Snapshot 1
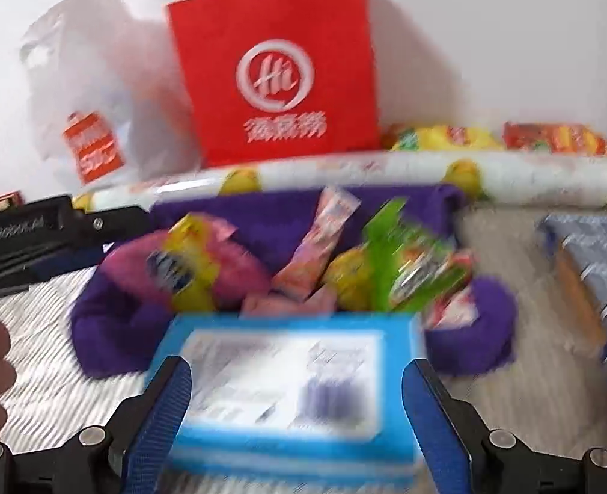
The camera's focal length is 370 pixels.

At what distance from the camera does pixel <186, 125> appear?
roughly 47.6 cm
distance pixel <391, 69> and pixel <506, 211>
roughly 25.0 cm
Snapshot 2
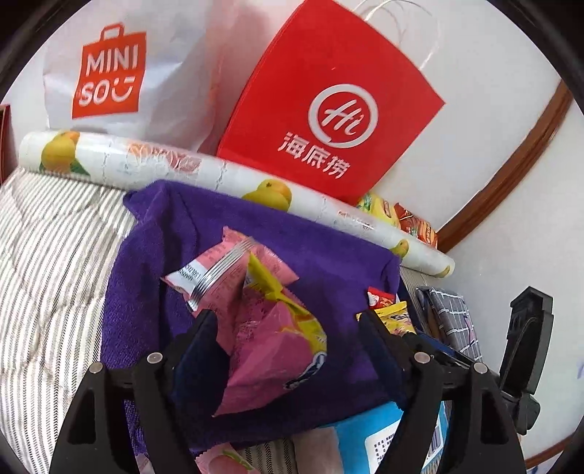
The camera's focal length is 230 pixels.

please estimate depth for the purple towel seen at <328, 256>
roughly 28.3 cm
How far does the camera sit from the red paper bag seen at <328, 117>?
roughly 22.0 cm
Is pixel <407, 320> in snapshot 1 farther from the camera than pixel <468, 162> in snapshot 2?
no
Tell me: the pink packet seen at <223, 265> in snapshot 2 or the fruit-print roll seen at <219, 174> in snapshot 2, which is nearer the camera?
the pink packet
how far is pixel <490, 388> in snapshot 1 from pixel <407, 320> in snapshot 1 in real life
roughly 8.8 cm
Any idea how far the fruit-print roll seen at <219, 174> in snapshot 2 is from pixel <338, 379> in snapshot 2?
roughly 22.7 cm
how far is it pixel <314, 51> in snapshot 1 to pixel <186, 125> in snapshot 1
roughly 21.1 cm
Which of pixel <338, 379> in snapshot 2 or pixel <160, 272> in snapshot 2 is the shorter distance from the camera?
pixel <160, 272> in snapshot 2
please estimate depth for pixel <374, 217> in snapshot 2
roughly 31.5 cm
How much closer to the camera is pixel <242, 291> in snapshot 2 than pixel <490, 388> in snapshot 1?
7.4 cm
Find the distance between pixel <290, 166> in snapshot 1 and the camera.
roughly 40.6 cm
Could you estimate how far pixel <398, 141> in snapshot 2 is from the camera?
roughly 25.1 cm
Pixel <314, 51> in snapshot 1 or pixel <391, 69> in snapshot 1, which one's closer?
pixel <314, 51> in snapshot 1
